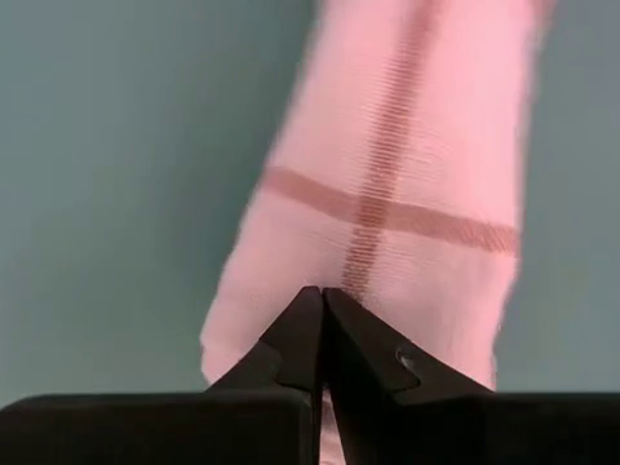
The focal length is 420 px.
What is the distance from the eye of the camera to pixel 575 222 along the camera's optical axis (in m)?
0.16

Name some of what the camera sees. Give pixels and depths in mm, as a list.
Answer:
- rolled towel [382, 246]: 109 mm

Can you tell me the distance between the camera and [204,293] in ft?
0.43

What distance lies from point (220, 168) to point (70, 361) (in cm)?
7.4

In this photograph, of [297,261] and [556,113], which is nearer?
[297,261]

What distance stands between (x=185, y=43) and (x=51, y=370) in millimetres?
107

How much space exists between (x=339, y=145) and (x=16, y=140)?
0.303 feet

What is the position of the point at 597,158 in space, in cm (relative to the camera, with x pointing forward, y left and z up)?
(16.5, -10.8, 2.8)

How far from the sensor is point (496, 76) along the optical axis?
0.12m

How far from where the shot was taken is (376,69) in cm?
10.9

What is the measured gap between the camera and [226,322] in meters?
0.10

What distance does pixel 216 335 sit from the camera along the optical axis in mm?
104

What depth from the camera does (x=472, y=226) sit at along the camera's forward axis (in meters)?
0.11

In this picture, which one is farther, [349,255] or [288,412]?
[349,255]

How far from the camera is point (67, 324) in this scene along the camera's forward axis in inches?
4.75

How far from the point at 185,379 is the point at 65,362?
36 millimetres

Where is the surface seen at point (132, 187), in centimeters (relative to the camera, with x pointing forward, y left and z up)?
(12.3, 5.4, 1.3)
